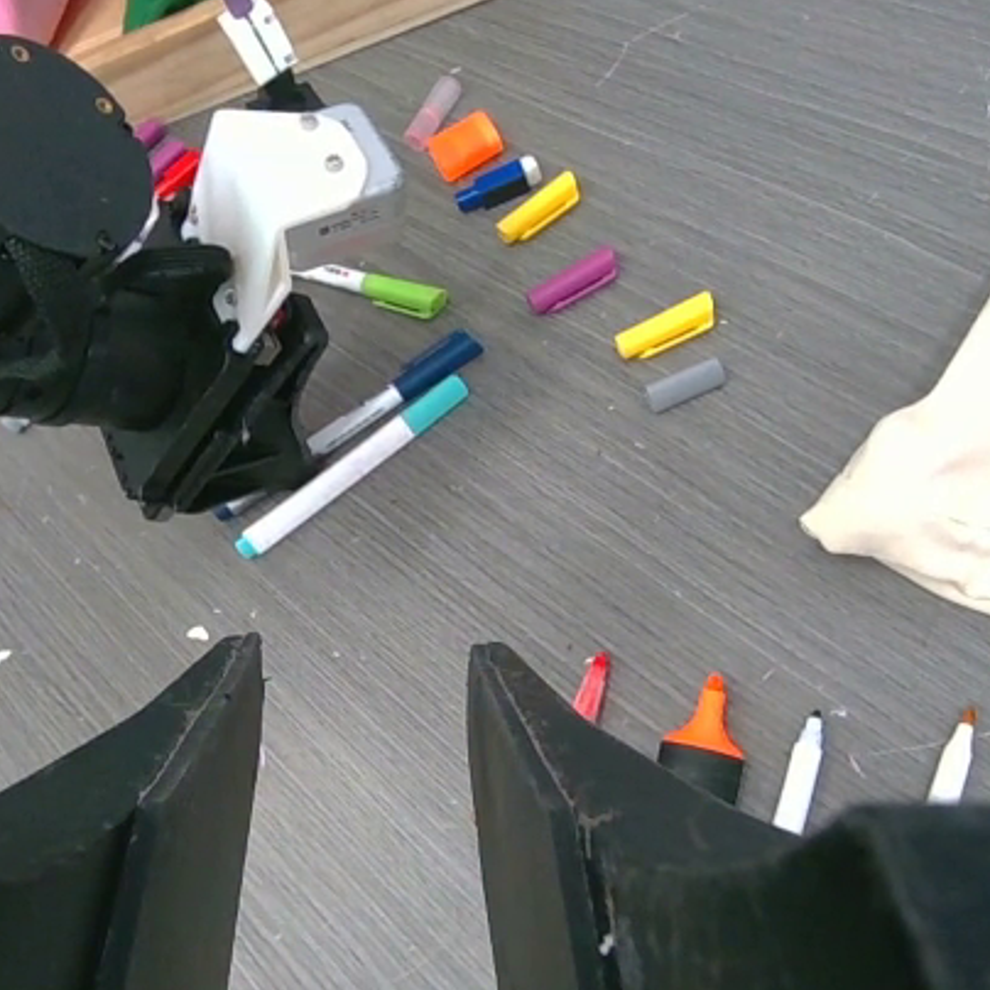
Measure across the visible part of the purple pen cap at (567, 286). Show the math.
True size ~ 4.1 cm
Edges: (531, 307), (616, 259)
Size in the image = sqrt((616 - 531)**2 + (307 - 259)**2) = 98 px
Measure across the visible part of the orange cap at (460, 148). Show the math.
True size ~ 3.2 cm
Edges: (436, 163), (495, 127)
Size in the image = sqrt((495 - 436)**2 + (163 - 127)**2) = 69 px
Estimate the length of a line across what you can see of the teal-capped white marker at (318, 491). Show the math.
True size ~ 12.2 cm
Edges: (240, 552), (462, 383)
Size in the image = sqrt((462 - 240)**2 + (552 - 383)**2) = 279 px
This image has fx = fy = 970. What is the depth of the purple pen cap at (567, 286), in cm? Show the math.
Distance from the camera = focal length * true size / size in the image = 970 * 4.1 / 98 = 40.6 cm
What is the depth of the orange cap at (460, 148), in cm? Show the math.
Distance from the camera = focal length * true size / size in the image = 970 * 3.2 / 69 = 45.0 cm
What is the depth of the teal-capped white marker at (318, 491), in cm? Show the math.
Distance from the camera = focal length * true size / size in the image = 970 * 12.2 / 279 = 42.4 cm
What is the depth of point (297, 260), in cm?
28.9
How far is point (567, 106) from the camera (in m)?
0.468
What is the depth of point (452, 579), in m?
0.394
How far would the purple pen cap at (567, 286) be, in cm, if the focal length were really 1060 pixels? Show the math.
Distance from the camera = focal length * true size / size in the image = 1060 * 4.1 / 98 = 44.3 cm
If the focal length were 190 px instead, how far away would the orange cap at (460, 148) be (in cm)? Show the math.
Distance from the camera = focal length * true size / size in the image = 190 * 3.2 / 69 = 8.8 cm
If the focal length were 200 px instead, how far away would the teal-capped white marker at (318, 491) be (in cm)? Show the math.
Distance from the camera = focal length * true size / size in the image = 200 * 12.2 / 279 = 8.7 cm
